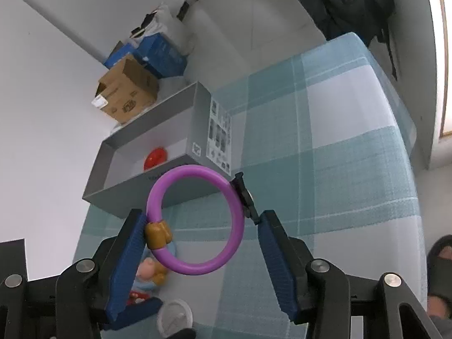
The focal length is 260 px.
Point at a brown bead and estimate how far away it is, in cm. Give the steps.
Pixel: (157, 234)
Edge pixels: (155, 222), (161, 248)
Apparent size = √((161 - 155)² + (248 - 222)²) = 27 px
Real size ≈ 1.2 cm
Depth = focal length · real size / apparent size = 260 · 1.2 / 27 = 11.6 cm
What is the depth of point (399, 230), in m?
0.12
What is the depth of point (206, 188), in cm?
24.2
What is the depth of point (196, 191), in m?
0.25
